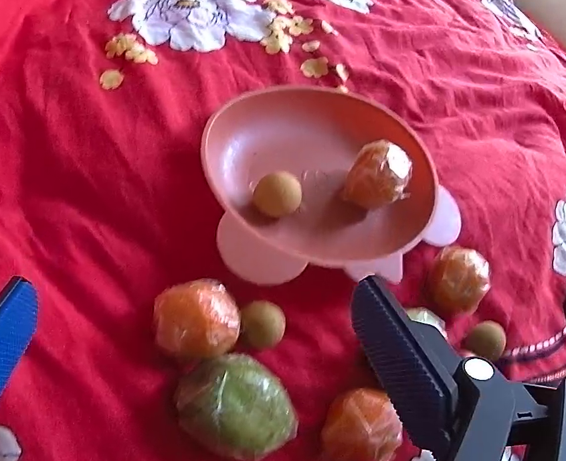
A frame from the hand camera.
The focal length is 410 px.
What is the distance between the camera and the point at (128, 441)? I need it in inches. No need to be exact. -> 6
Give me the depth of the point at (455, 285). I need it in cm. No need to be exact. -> 22
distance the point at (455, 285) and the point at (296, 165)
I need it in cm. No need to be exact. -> 13
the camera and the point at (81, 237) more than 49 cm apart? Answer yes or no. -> No
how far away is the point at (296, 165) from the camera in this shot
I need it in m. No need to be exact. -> 0.27
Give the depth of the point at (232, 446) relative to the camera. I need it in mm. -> 154
